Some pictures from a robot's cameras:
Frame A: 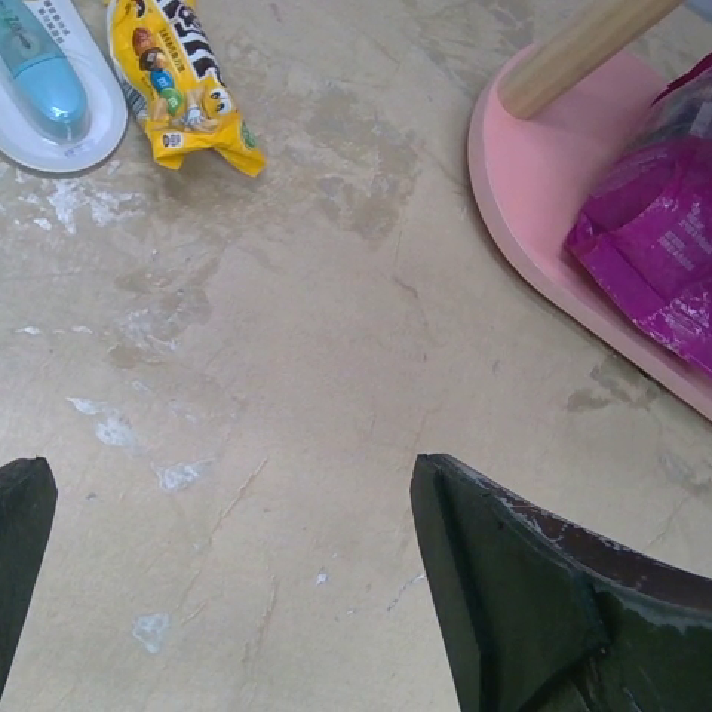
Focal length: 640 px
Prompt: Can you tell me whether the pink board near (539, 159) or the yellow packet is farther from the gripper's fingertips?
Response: the pink board

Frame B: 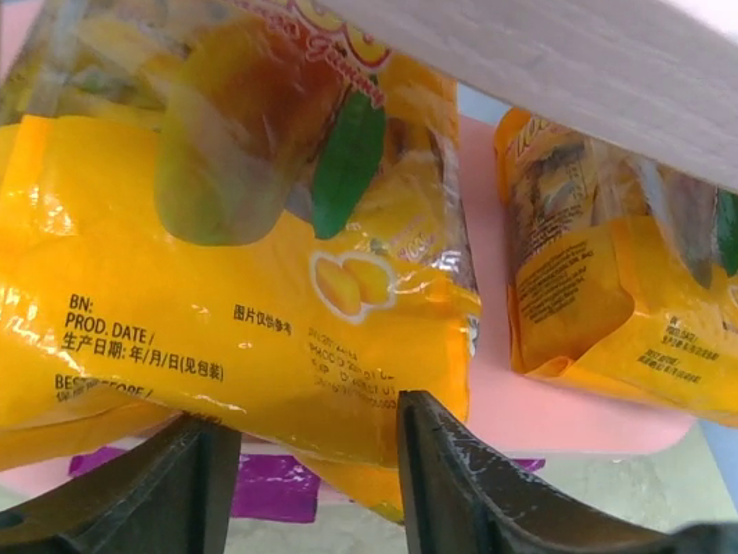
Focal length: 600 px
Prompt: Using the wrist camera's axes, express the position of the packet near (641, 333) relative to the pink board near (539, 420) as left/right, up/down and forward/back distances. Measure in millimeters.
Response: 24 mm to the right / 39 mm up / 42 mm back

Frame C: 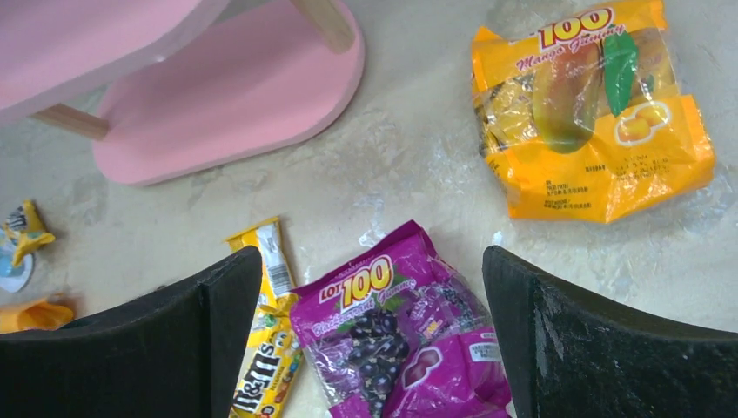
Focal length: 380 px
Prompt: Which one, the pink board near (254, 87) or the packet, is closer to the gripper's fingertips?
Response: the packet

